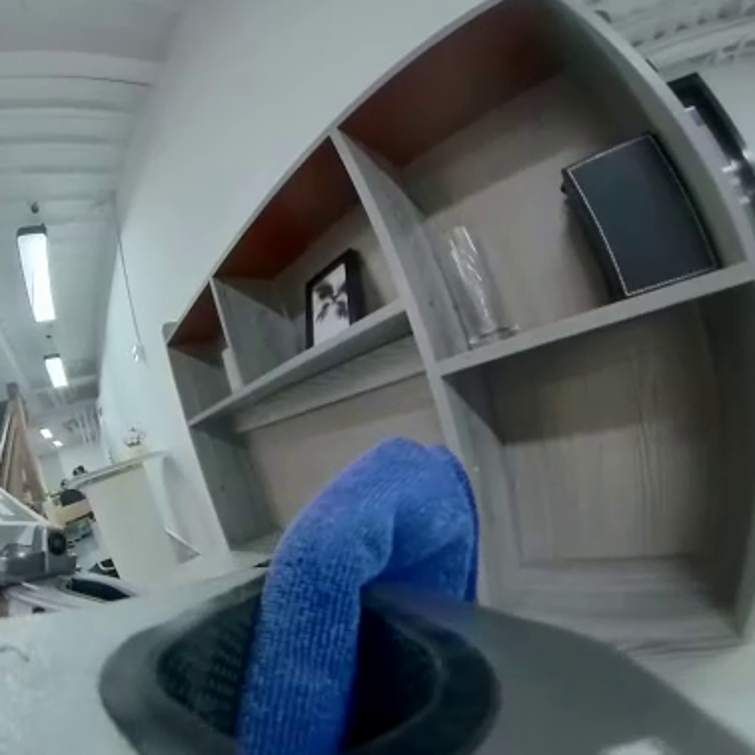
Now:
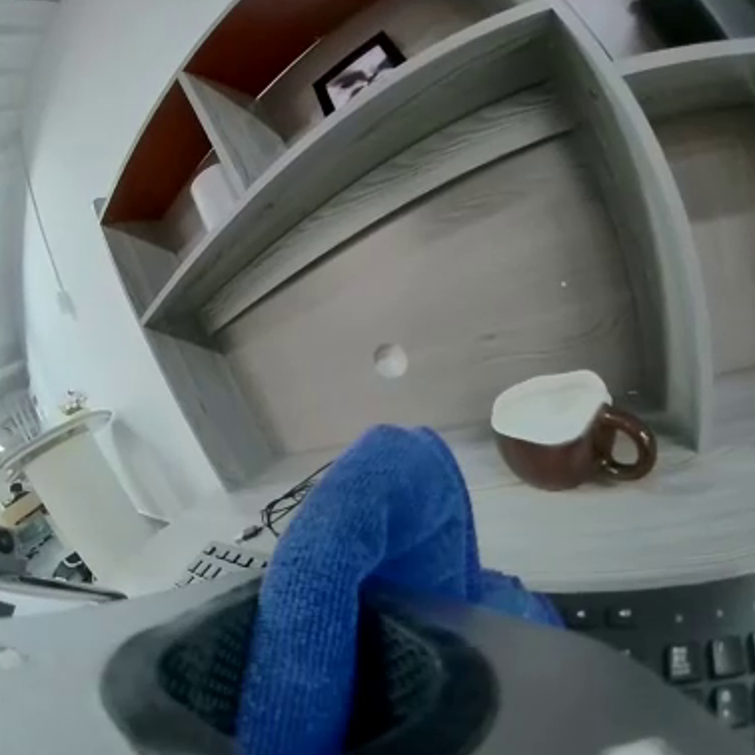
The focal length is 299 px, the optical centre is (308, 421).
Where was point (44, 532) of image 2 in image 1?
[84, 530]
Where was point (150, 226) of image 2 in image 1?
[203, 347]
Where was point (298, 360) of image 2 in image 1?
[290, 470]
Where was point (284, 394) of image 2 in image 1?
[281, 489]
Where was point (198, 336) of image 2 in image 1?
[228, 434]
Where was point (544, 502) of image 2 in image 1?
hidden
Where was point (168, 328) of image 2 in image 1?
[206, 429]
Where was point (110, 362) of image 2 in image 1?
[170, 414]
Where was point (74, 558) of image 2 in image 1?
[108, 563]
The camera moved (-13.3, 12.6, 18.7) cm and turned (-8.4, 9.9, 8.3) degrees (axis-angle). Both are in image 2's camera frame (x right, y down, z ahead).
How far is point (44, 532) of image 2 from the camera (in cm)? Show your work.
In image 1: (84, 530)
Lens distortion: too large to triangulate
Depth by eye ≈ 276.4 cm
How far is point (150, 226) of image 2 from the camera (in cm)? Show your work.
In image 1: (203, 347)
Lens distortion: too large to triangulate
Depth by eye ≈ 48.9 cm
